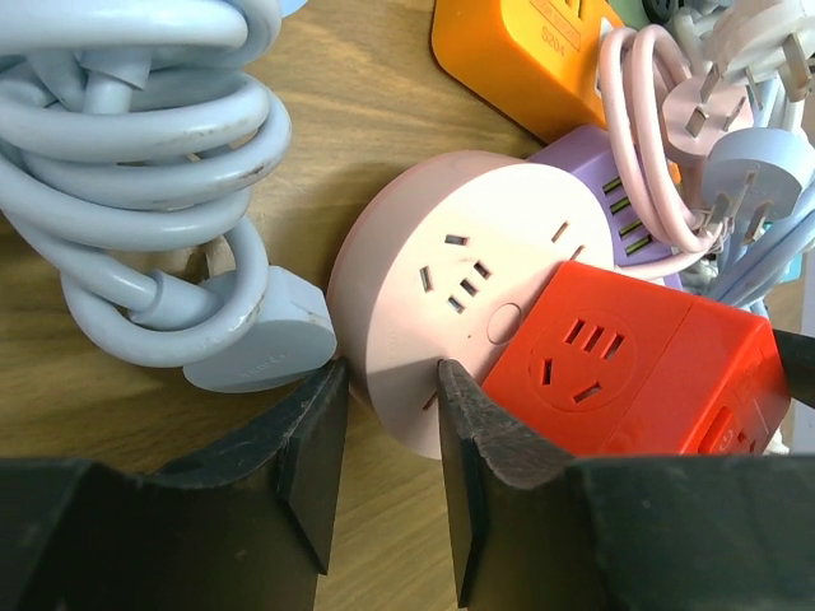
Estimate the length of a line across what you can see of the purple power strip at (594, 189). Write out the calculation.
Real size ≈ 5.8 cm
Edges: (563, 138), (639, 263)
Size in the image = sqrt((639 - 563)^2 + (263 - 138)^2) = 146 px
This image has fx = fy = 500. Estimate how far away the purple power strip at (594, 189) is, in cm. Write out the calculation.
Depth = focal length * real size / size in the image = 500 * 5.8 / 146 = 19.9 cm
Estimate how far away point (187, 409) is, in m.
0.132
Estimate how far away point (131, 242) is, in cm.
8.2
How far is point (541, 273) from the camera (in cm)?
15.6
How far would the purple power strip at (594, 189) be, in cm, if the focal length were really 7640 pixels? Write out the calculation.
Depth = focal length * real size / size in the image = 7640 * 5.8 / 146 = 303.5 cm
